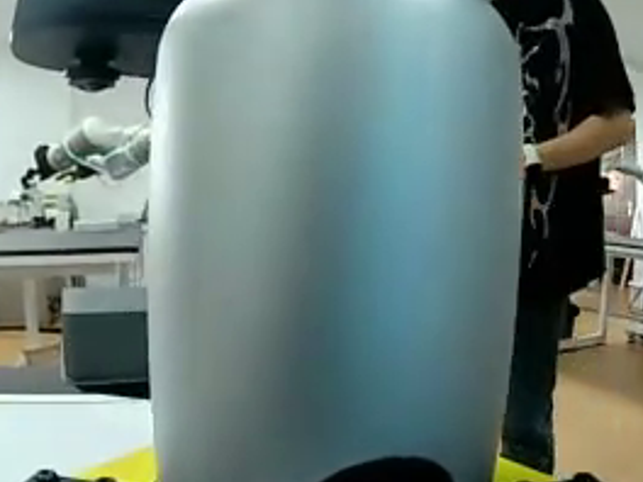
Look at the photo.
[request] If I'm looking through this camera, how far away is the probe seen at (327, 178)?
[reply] about 2.4 in
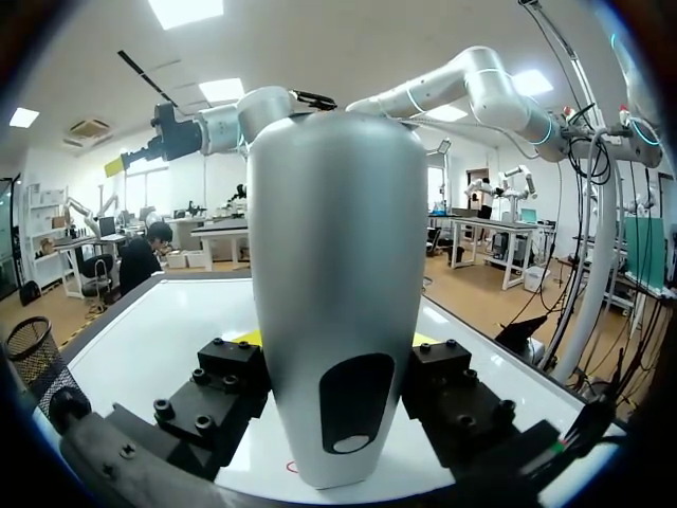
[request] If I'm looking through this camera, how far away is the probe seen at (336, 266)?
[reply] about 2.3 in
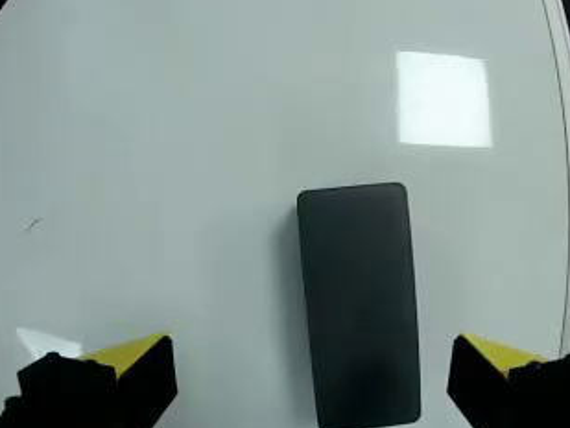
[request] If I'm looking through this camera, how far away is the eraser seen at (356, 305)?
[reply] about 6.0 in
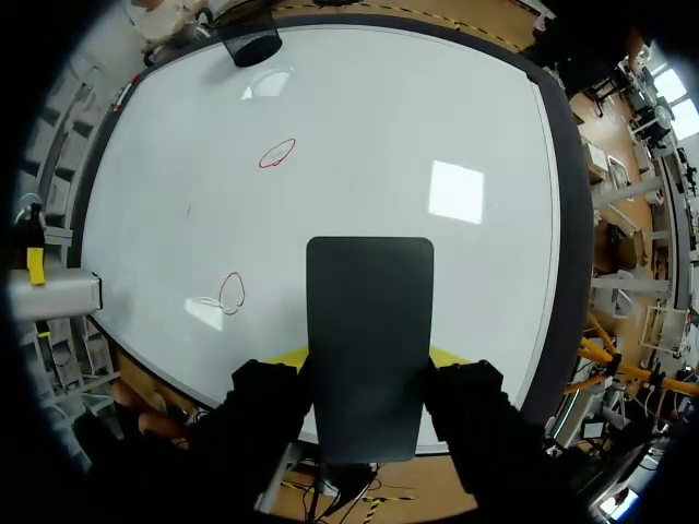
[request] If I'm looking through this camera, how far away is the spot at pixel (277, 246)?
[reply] about 8.3 in
